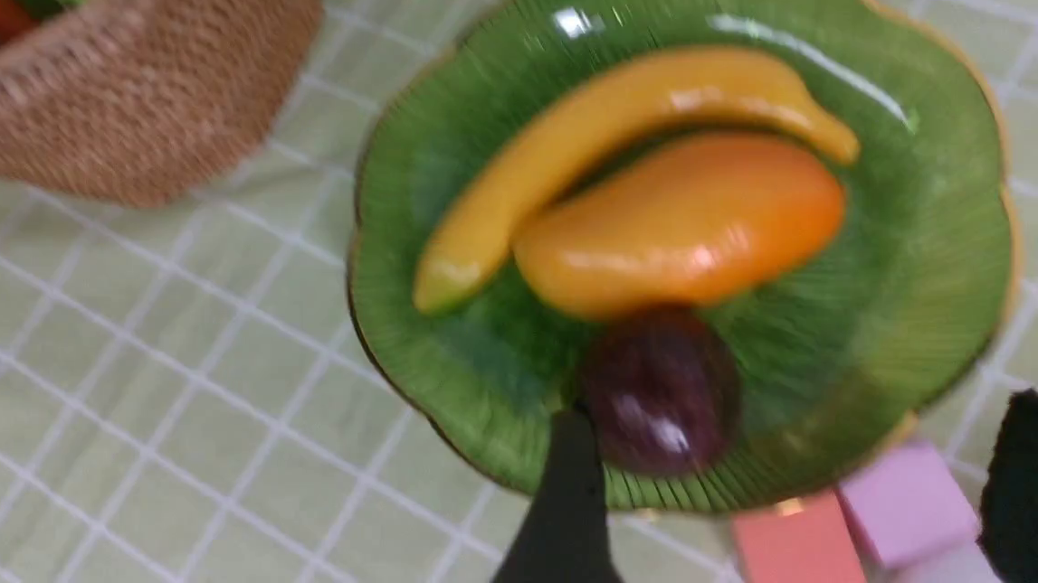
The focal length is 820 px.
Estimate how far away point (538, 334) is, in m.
0.352
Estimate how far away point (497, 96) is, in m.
0.360
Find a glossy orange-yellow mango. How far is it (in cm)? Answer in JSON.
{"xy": [718, 213], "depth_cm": 29.7}
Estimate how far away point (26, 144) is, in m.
0.312
